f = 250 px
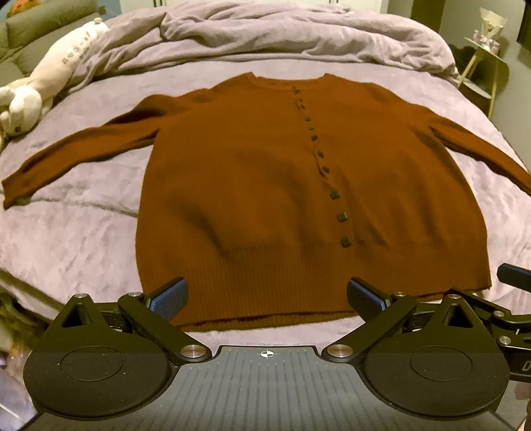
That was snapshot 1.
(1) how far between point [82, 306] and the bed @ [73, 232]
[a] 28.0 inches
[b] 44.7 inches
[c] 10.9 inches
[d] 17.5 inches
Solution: [c]
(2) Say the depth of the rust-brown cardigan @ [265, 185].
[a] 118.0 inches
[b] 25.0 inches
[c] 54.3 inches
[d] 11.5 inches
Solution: [d]
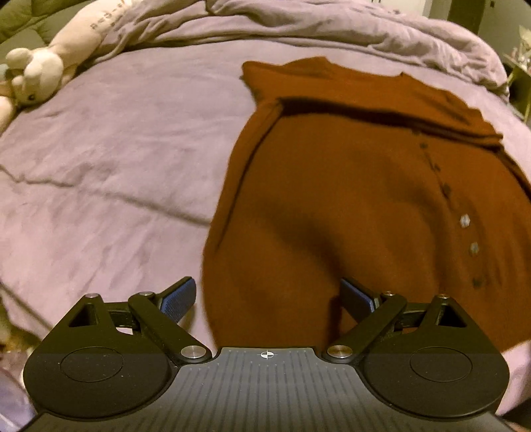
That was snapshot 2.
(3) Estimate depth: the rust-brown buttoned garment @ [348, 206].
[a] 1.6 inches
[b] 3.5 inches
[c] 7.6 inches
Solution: [c]
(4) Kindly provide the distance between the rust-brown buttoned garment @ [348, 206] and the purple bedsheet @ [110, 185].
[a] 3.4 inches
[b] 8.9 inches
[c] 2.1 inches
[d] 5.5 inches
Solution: [b]
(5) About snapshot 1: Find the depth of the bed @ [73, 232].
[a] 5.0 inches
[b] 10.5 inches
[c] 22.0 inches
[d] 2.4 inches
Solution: [b]
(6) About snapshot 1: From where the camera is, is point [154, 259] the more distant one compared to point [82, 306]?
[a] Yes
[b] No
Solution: [a]
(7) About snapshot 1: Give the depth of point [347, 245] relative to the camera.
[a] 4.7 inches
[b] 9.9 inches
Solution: [b]
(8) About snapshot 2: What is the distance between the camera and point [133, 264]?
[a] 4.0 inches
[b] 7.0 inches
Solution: [b]
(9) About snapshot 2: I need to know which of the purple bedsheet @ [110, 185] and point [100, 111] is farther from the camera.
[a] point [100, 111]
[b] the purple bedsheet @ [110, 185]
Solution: [a]
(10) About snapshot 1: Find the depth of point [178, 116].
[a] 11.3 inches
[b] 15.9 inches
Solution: [b]
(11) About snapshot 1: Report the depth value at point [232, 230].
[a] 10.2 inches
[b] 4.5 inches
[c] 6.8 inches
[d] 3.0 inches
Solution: [a]
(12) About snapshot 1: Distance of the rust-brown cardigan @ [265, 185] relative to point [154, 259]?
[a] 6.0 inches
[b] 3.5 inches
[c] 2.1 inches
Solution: [a]
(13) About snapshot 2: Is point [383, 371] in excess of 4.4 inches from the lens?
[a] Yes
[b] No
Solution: [b]
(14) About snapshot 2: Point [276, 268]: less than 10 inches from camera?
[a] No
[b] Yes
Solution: [b]
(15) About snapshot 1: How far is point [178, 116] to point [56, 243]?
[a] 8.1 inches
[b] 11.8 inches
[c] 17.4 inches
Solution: [b]
